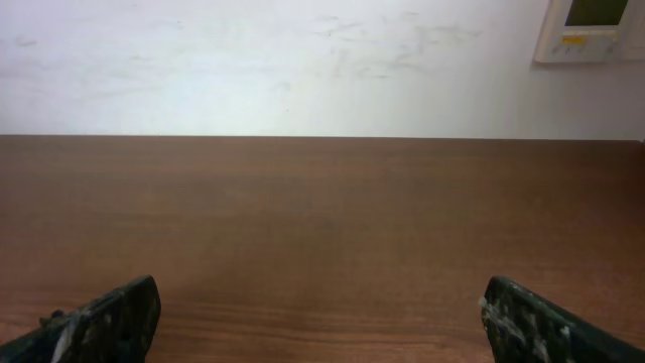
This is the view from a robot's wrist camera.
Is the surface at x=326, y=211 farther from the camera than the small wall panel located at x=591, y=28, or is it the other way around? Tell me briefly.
The small wall panel located at x=591, y=28 sits farther back.
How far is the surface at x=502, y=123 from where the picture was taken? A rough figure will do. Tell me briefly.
Around 60 centimetres.
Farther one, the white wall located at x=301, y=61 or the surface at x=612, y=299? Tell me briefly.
I'd go with the white wall located at x=301, y=61.
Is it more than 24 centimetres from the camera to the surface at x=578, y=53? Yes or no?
Yes
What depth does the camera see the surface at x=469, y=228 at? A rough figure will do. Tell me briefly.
Roughly 39 centimetres.
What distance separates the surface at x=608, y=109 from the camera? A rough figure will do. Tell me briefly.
Approximately 58 centimetres.
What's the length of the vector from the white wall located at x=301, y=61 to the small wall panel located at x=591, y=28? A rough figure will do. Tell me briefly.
The distance is about 46 centimetres.
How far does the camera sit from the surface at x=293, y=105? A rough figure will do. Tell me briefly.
The camera is 60 centimetres from the surface at x=293, y=105.
